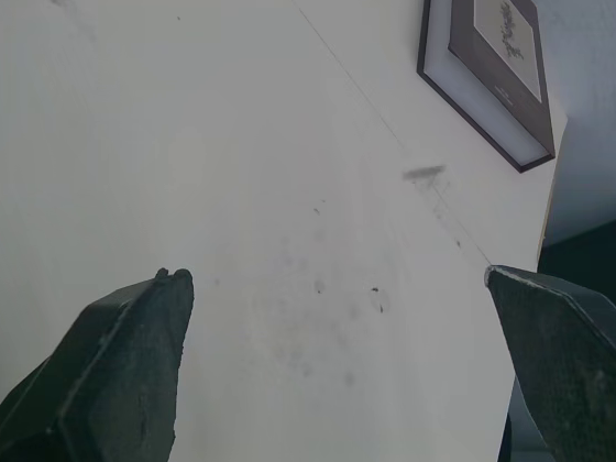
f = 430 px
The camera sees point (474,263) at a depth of 14 inches.
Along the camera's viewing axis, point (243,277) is 8 inches out.
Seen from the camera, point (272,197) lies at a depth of 9 inches.
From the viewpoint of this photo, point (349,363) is 9 inches away.
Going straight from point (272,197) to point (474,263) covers 8 inches.
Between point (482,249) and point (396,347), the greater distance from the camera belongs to point (482,249).
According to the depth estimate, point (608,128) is 25 inches from the camera.
